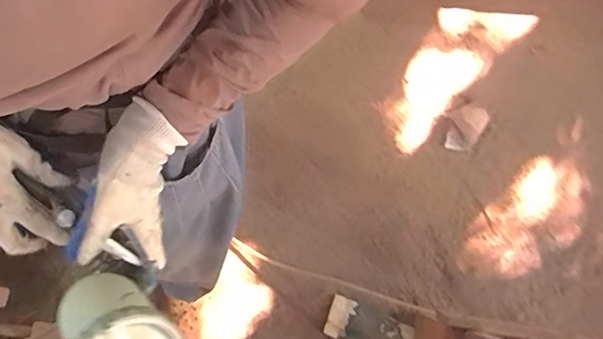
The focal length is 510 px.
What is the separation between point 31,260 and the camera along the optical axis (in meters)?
1.221

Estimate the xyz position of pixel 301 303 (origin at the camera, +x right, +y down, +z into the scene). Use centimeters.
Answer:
(-0.6, 33.4, 129.0)

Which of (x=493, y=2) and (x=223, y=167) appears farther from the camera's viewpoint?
(x=493, y=2)

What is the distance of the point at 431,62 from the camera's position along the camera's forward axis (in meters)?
1.493

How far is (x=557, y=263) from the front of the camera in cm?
140.9

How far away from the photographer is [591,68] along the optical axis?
5.055 feet

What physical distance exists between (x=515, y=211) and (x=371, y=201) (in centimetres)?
36.8

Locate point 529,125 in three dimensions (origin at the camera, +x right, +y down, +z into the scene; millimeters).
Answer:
(591, -114, 1474)

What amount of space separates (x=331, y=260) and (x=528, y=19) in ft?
2.824

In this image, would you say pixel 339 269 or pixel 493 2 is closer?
pixel 339 269

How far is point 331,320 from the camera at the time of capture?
1.263 metres

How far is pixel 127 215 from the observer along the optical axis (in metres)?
0.401

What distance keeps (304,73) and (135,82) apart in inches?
42.25

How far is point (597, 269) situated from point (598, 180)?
233mm

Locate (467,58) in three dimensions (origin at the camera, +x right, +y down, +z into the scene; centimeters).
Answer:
(44.6, -30.4, 150.9)

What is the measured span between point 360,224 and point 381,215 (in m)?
0.060

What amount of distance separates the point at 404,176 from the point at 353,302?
35.9 centimetres

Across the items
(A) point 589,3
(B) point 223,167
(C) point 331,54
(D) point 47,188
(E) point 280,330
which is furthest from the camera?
(A) point 589,3

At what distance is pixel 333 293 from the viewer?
1.288m

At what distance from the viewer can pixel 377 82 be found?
1.450 metres

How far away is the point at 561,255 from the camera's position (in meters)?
1.410

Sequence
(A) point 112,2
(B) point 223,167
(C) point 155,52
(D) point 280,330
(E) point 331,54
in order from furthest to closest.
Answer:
(E) point 331,54
(D) point 280,330
(B) point 223,167
(C) point 155,52
(A) point 112,2

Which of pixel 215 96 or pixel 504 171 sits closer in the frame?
pixel 215 96
